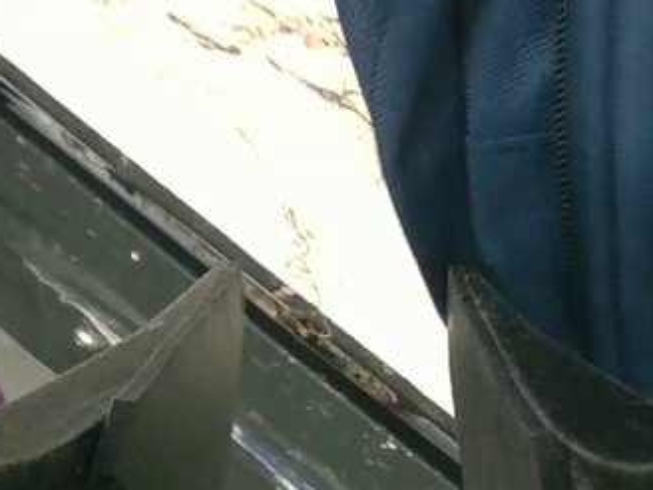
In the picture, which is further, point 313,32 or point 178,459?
point 313,32

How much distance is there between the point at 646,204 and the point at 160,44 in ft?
0.575

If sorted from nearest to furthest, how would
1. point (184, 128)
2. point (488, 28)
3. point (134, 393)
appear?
1. point (134, 393)
2. point (488, 28)
3. point (184, 128)

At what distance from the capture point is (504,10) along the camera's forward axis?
14.7 cm

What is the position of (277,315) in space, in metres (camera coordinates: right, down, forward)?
(-0.018, 0.027, 0.305)

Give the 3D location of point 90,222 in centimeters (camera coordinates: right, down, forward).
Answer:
(-9.9, -1.0, 33.6)

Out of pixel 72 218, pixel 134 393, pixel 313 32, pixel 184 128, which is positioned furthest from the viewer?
pixel 72 218

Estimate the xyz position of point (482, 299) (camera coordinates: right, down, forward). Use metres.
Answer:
(0.025, 0.009, 0.122)

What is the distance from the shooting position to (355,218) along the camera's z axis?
256 mm

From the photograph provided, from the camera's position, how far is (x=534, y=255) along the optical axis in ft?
0.543

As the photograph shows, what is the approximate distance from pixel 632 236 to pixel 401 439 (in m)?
0.165

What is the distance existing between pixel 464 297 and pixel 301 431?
212mm

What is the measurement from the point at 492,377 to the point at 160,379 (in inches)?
1.58

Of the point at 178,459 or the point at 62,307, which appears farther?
the point at 62,307

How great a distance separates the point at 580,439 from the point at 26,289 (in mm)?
358

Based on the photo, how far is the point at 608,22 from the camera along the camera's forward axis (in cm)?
14.4

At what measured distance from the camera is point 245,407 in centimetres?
34.0

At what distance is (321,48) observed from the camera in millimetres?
230

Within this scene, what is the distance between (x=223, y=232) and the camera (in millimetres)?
294

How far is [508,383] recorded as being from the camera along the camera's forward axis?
3.51 inches

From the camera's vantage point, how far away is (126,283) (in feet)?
1.124

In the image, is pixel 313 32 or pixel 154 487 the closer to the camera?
pixel 154 487

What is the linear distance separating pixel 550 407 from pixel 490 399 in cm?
1.8
